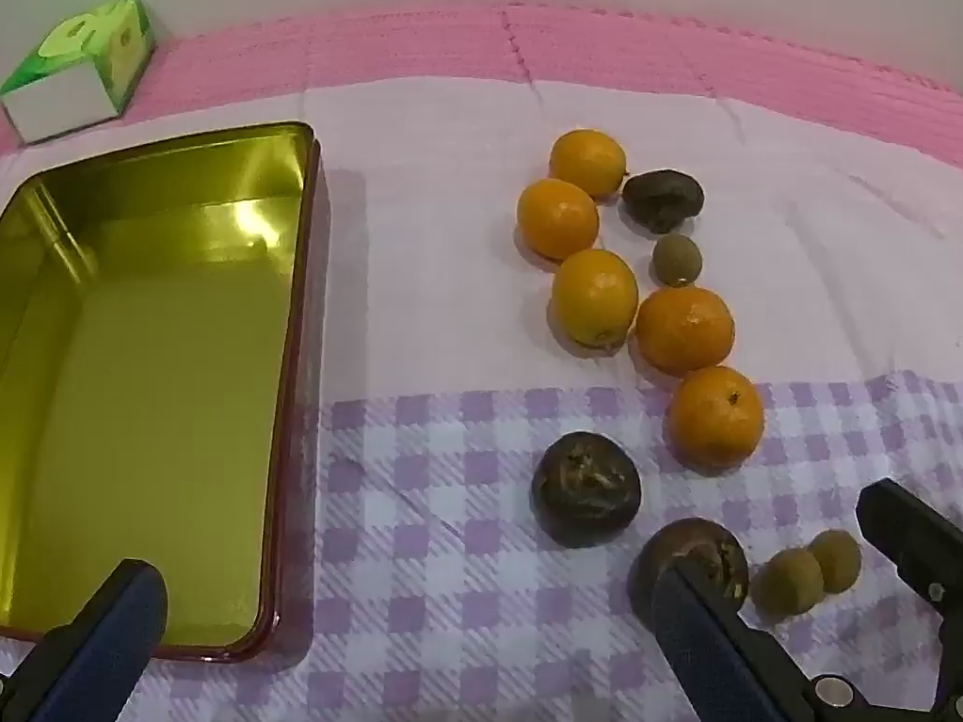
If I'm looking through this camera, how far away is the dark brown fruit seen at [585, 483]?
That's 7.3 inches.

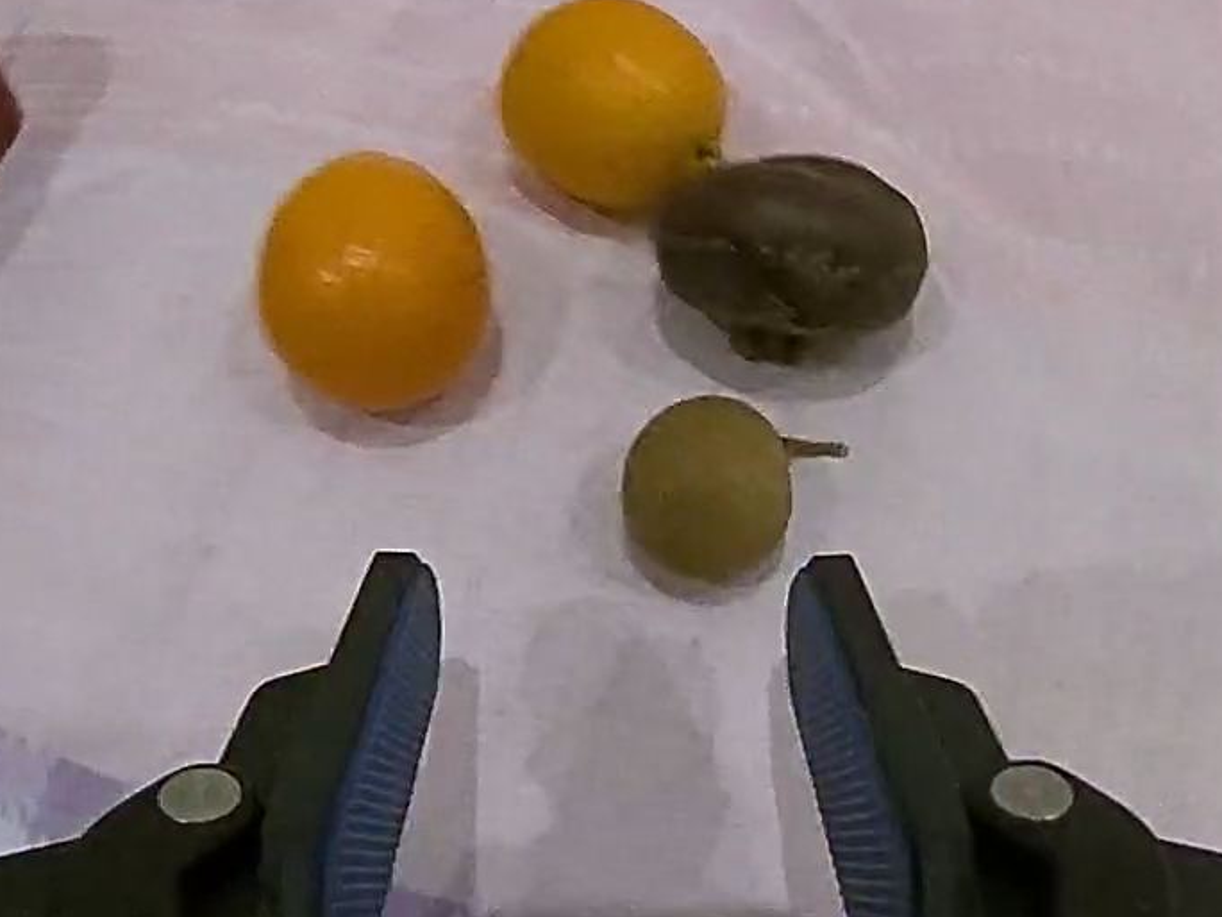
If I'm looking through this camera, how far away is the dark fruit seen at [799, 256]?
That's 6.0 inches.

